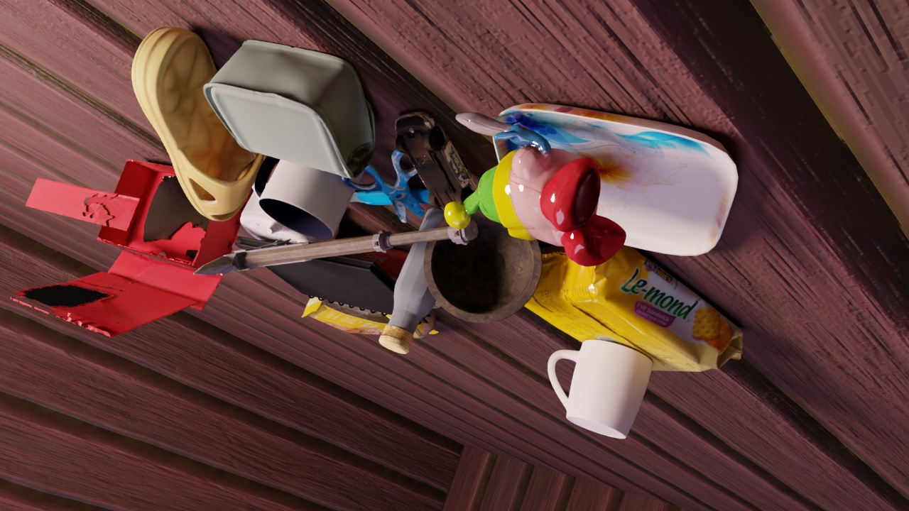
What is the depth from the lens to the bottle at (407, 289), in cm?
72.9
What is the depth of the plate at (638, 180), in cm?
53.3
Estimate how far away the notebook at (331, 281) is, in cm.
88.2
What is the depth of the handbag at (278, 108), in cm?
56.9
